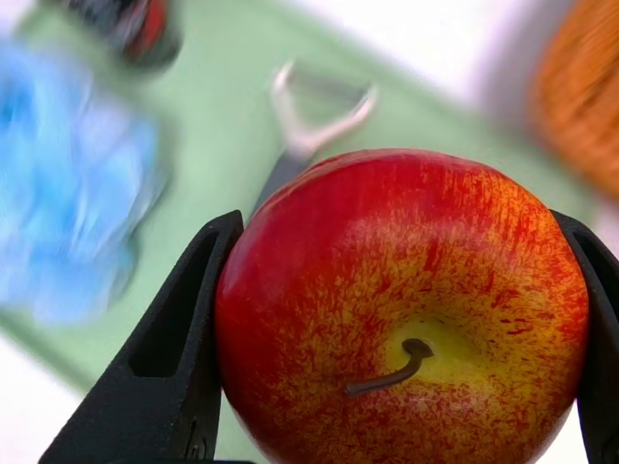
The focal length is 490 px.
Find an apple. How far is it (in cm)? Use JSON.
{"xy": [401, 307], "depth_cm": 8.1}
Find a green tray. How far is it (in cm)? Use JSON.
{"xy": [248, 32], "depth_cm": 32.9}
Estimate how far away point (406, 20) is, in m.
0.34
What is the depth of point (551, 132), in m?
0.22
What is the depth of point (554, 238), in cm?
8.7
